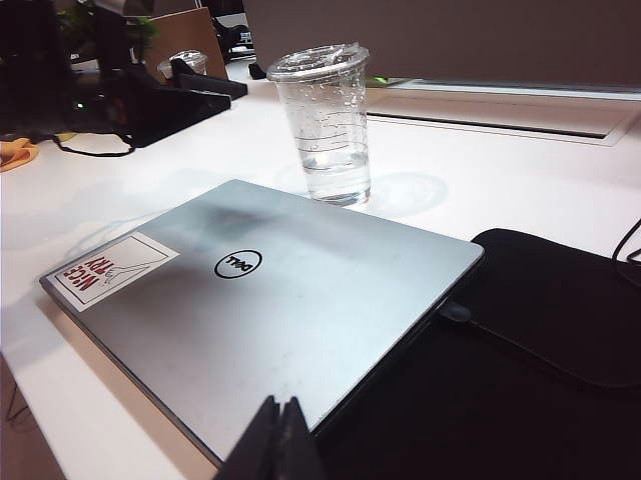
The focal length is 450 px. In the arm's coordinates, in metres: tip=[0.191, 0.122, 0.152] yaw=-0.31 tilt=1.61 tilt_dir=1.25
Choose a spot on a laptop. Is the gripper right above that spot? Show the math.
Laptop: at (254, 292)
Going straight down, the gripper lands: below the image
Error right in the image ≈ -0.065 m
Error up in the image ≈ 0.210 m
Image right, in the arm's axes = (cos(yaw), sin(yaw)) = (cos(-0.31), sin(-0.31)) = (0.952, -0.305)
Image up, in the arm's axes = (-sin(yaw), cos(yaw)) = (0.305, 0.952)
Move = error right × image right + error up × image up = -0.065 × (0.952, -0.305) + 0.210 × (0.305, 0.952) = (0.002, 0.220) m
Goal = tip + move = (0.191, 0.122) + (0.002, 0.220) = (0.193, 0.342) m
Distance to move = √(0.002² + 0.220²) = 0.220 m
Lined up (within 0.02 m)? 0.220 ≥ 0.02, so no
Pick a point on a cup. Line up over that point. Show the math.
Cup: at (318, 80)
Going straight down, the gripper lands: below the image
Error right in the image ≈ -0.001 m
Error up in the image ≈ 0.332 m
Image right, in the arm's axes = (cos(yaw), sin(yaw)) = (cos(-0.31), sin(-0.31)) = (0.952, -0.305)
Image up, in the arm's axes = (-sin(yaw), cos(yaw)) = (0.305, 0.952)
Move = error right × image right + error up × image up = -0.001 × (0.952, -0.305) + 0.332 × (0.305, 0.952) = (0.100, 0.316) m
Goal = tip + move = (0.191, 0.122) + (0.100, 0.316) = (0.291, 0.438) m
Distance to move = √(0.100² + 0.316²) = 0.331 m
Lined up before the move (within 0.02 m)? 0.331 ≥ 0.02, so no
